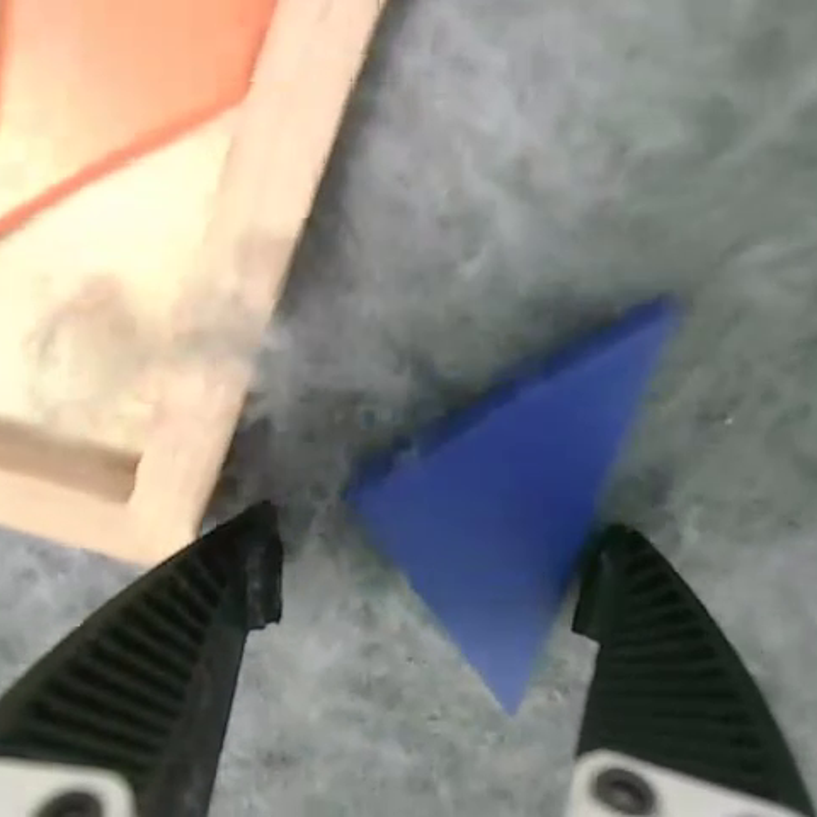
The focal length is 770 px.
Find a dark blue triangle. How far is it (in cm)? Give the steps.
Location: (513, 494)
Endpoints: (417, 437), (595, 510)
Span in pixels = sqrt((595 - 417)^2 + (510 - 437)^2) = 192 px
True span ≈ 2.8 cm
Distance = focal length * true span / span in pixels = 770 * 2.8 / 192 = 11.2 cm
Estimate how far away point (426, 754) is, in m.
0.138
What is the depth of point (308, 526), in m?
0.118
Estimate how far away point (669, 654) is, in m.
0.093
